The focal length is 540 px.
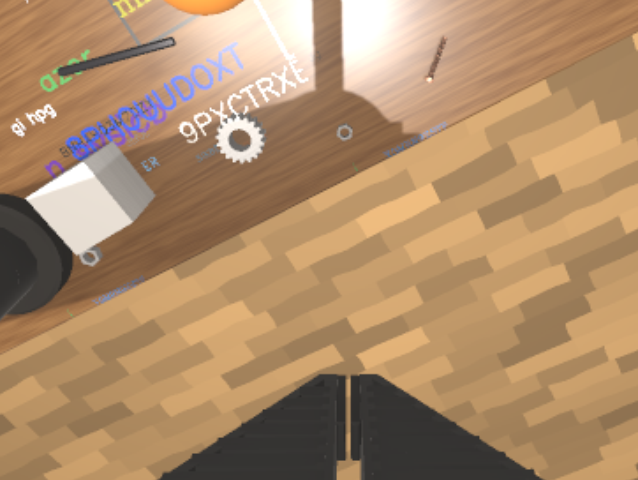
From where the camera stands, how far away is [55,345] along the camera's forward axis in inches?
48.97

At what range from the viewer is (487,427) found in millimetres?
1316

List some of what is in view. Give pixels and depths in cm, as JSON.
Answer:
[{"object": "bolt", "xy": [436, 62], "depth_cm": 33.5}, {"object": "nut", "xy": [90, 260], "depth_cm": 40.8}, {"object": "gear", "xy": [237, 149], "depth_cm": 35.9}, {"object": "block", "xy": [92, 198], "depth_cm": 34.0}]

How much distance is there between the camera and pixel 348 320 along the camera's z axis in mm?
1191

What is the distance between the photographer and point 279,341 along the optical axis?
4.007 feet

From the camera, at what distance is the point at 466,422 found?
1.310m

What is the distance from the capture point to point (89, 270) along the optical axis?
41.6 centimetres

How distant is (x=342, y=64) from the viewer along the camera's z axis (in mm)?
342

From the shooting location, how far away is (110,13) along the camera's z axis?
33.5cm
